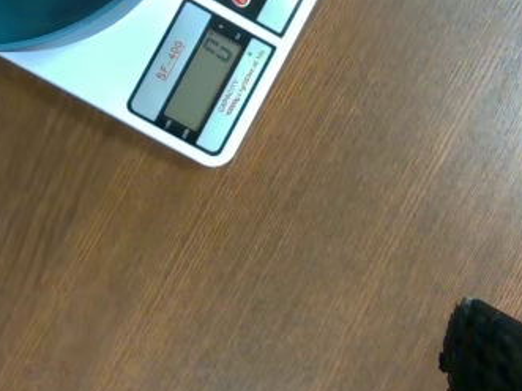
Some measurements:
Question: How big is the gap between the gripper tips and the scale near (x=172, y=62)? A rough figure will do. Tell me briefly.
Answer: The gap is 19cm.

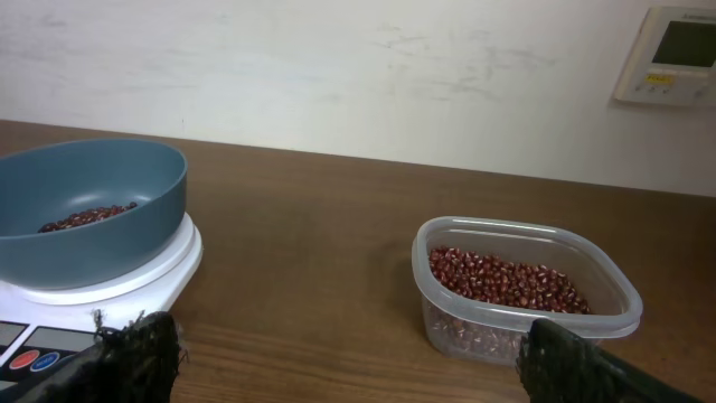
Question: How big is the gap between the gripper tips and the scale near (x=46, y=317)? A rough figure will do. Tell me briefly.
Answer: The gap is 29cm.

